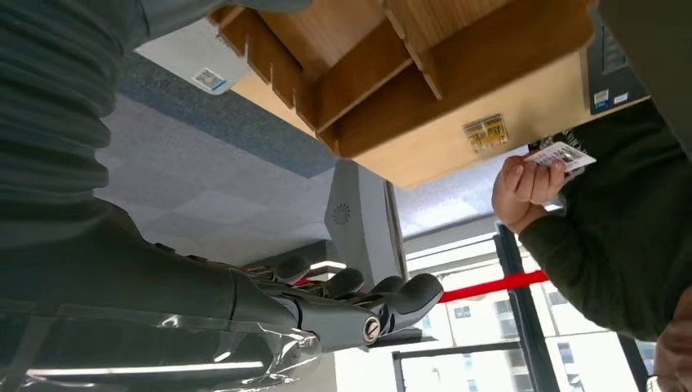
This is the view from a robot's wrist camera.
Distance (pixel <647, 132>, pixel <604, 156>) (cm): 7.5
depth of pixel <604, 156> (cm): 68.2
farther item, pixel <118, 129> vs pixel <623, 144>: pixel <118, 129>
depth at pixel <647, 132> (cm): 63.8
distance from camera to pixel <312, 248> (cm): 368.2
